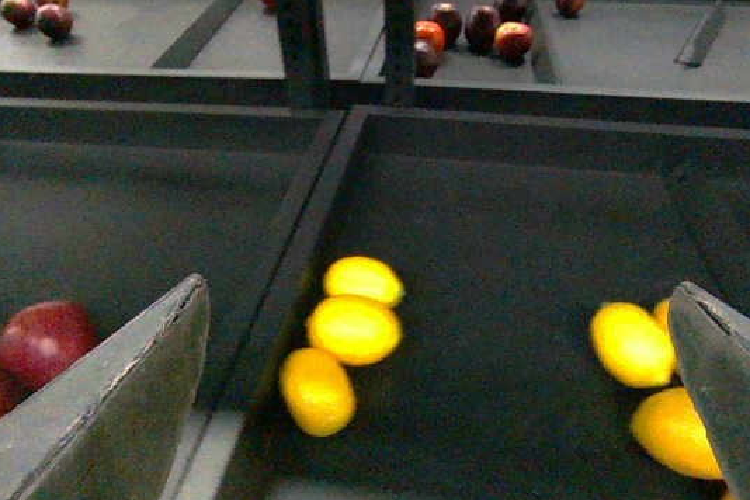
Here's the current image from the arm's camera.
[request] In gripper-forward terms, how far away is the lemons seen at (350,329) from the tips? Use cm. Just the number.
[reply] 30.4
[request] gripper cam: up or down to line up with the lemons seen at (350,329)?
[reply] down
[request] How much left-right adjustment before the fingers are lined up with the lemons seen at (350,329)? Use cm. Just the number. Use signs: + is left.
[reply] 4.8
